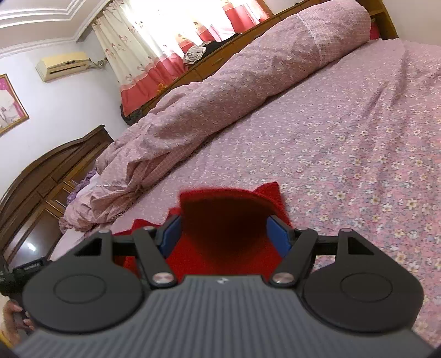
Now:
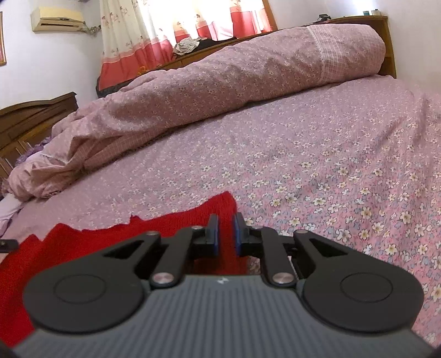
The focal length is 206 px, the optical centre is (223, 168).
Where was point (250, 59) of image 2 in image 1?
[259, 62]
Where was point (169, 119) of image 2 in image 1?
[207, 128]
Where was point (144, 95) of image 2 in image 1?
[181, 114]
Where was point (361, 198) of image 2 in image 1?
[352, 153]
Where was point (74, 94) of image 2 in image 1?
[103, 126]
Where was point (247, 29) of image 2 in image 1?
[245, 22]
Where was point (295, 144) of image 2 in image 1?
[309, 126]
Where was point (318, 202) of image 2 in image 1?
[326, 163]
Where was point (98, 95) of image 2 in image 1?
[126, 121]
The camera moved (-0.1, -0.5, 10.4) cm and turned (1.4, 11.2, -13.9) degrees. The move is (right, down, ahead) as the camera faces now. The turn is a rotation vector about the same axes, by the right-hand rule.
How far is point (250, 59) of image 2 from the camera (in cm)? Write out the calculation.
In image 1: (259, 62)
Lens distortion: too large to triangulate
Depth by eye ≈ 46.4 cm
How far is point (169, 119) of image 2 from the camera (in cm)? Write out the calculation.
In image 1: (207, 128)
Lens distortion: small
With the camera's turn undone = (207, 128) rotated by (-1.4, -11.2, 13.9) degrees = (176, 124)
Disparity in x = 176 − 169 = 7 px, too small to triangulate
Depth by eye ≈ 50.5 cm
